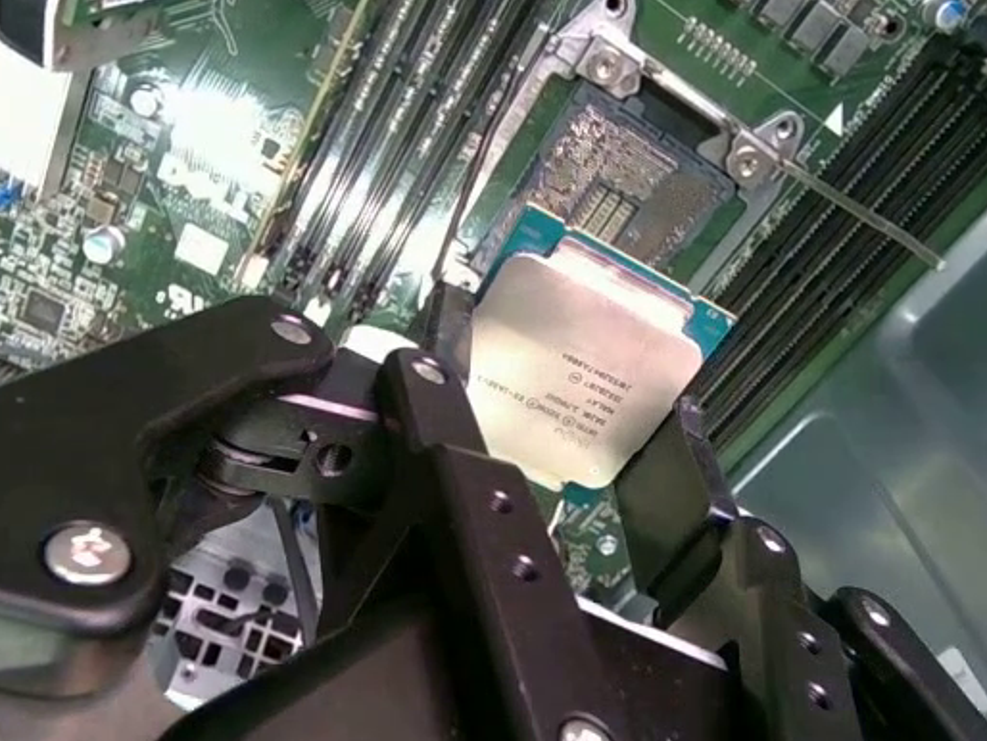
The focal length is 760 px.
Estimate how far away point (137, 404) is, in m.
0.079
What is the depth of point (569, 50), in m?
0.191
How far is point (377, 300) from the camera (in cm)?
23.0
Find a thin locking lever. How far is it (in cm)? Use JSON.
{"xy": [868, 223], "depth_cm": 21.3}
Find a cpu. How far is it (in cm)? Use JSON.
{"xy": [586, 386], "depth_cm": 14.5}
